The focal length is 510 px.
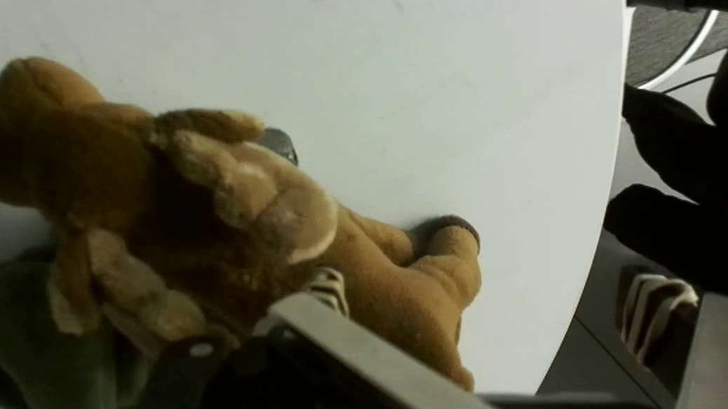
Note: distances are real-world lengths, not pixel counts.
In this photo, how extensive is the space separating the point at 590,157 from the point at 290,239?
210mm

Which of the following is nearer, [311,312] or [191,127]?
[311,312]

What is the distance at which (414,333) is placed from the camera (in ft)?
0.522

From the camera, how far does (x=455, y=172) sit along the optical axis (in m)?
0.272

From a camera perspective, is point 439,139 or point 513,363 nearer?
point 439,139

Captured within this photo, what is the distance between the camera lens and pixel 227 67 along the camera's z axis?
0.733 ft

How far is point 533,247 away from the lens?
0.312 meters

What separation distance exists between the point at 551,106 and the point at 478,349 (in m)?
0.169

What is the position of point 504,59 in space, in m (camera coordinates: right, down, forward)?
(0.069, -0.071, 0.250)

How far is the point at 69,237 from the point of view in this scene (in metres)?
0.153

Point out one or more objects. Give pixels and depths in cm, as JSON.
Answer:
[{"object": "round white table", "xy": [494, 59], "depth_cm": 24.9}]

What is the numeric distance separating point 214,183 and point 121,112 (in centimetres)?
3.8

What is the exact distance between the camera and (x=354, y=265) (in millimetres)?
162

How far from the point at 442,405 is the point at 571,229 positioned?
0.259 m

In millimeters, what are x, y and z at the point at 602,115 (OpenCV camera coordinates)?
(131, -49, 279)

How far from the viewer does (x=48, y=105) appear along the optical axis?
15.8cm

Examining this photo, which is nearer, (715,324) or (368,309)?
(715,324)

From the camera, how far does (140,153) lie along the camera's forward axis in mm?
154
